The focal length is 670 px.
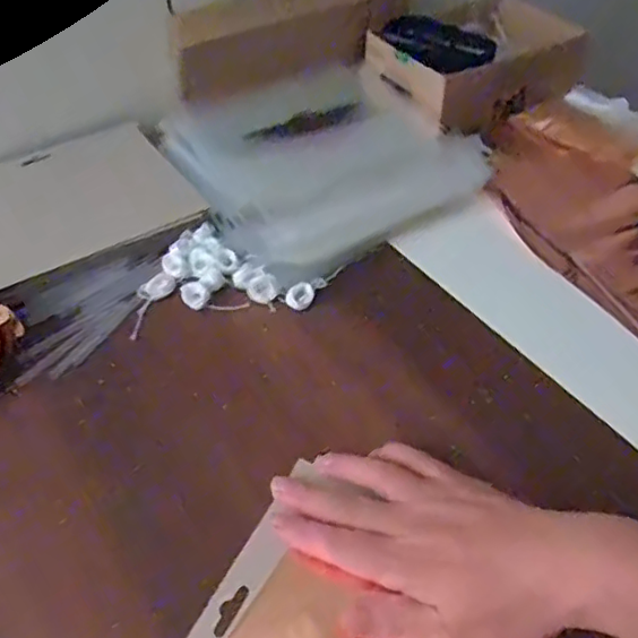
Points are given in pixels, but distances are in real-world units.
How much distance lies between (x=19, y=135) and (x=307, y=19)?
0.933 ft

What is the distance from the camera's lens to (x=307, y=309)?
0.488 m

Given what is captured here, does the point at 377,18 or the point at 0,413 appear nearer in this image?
the point at 0,413

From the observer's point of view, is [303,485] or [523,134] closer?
[303,485]

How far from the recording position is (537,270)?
522 mm

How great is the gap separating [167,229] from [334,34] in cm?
26.4

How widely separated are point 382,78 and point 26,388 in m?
0.429

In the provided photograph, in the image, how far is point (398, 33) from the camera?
2.108 ft

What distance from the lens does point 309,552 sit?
13.98 inches

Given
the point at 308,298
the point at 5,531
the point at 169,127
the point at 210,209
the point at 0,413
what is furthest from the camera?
the point at 169,127

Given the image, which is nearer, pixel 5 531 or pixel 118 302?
pixel 5 531

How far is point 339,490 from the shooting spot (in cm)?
37.5

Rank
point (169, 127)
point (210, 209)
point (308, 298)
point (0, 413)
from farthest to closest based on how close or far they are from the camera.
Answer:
point (169, 127)
point (210, 209)
point (308, 298)
point (0, 413)

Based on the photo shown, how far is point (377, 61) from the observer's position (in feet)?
2.121

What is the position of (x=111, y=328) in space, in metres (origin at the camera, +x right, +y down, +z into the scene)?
(-0.150, 0.007, 0.486)

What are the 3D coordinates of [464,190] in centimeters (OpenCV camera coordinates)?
(12.2, -10.8, 56.3)

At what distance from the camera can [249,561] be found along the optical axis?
0.358 metres

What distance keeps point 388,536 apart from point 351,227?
0.875ft

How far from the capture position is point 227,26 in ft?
2.041

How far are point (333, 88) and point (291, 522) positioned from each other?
43.7cm

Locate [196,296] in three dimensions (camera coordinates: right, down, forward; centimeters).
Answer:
(-8.9, -1.6, 48.8)

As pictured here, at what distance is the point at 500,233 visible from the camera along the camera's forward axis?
1.774ft

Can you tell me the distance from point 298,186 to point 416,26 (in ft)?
0.707
